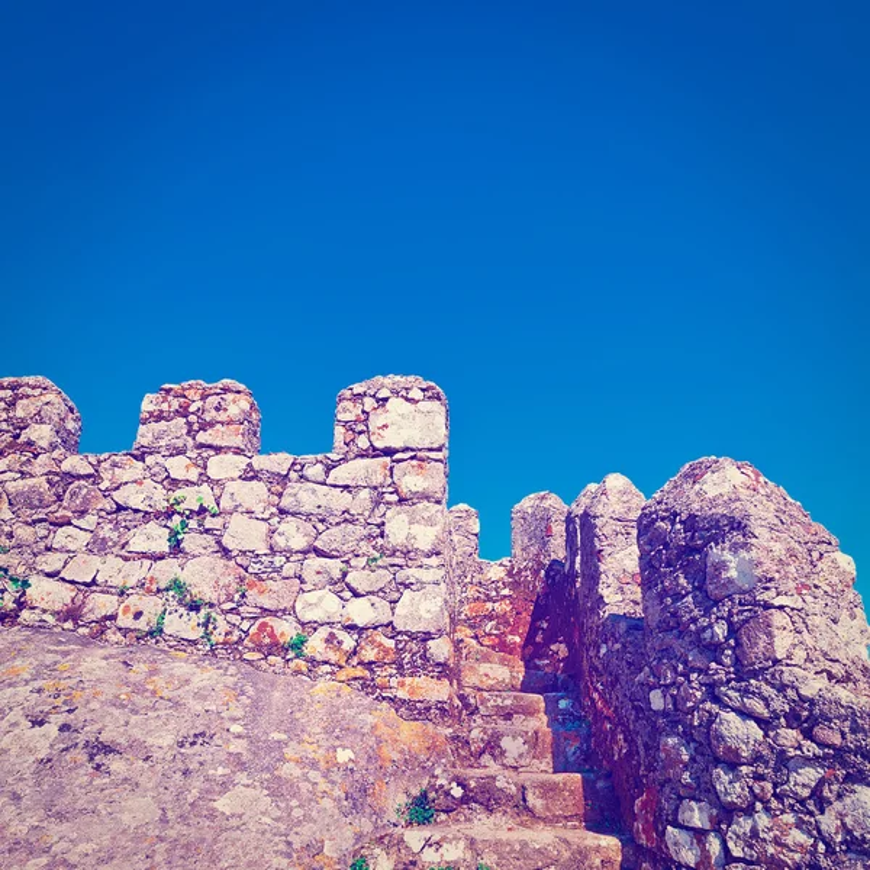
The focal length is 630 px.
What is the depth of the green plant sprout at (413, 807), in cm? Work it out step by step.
Edge pixels: (397, 810), (434, 810)
Actual span ≈ 23.7 cm
Span in the image = 434 - 397 = 37 px
Distance from the camera = focal length * actual span / span in the image = 630 * 23.7 / 37 = 403.5 cm
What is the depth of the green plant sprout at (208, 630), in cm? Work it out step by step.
Edge pixels: (208, 610), (208, 649)
Actual span ≈ 30.0 cm
Span in the image = 649 - 610 = 39 px
Distance from the camera = focal length * actual span / span in the image = 630 * 30.0 / 39 = 484.6 cm
